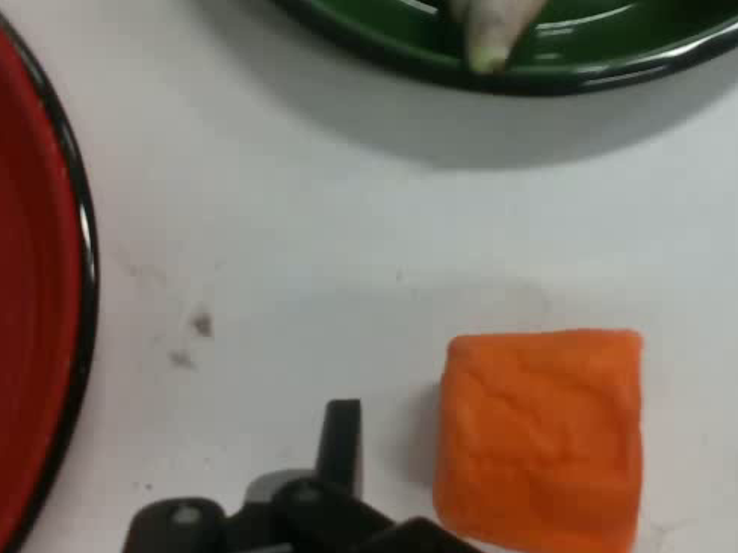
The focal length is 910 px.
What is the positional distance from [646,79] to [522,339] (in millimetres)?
86

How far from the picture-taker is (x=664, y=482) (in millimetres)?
254

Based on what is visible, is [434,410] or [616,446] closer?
[616,446]

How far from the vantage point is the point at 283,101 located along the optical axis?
0.928ft

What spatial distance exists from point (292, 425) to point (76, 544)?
2.65 inches

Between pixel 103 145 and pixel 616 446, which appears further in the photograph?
pixel 103 145

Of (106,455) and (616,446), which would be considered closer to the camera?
(616,446)

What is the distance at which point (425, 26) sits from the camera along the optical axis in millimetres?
274

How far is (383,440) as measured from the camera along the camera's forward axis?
0.261 metres

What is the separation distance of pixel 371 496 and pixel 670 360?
94 millimetres

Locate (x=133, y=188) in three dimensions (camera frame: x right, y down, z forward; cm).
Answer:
(-7.1, -2.7, 28.0)

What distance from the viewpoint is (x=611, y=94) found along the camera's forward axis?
27.7 centimetres

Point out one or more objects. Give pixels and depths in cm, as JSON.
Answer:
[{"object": "block", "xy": [540, 441], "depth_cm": 20.2}]

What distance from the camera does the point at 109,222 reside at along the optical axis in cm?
27.9

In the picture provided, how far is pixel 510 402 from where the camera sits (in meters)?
0.207

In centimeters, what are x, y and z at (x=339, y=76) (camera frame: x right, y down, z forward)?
(-0.9, -6.2, 28.3)

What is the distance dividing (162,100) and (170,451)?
10.6cm

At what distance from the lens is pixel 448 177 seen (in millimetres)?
275
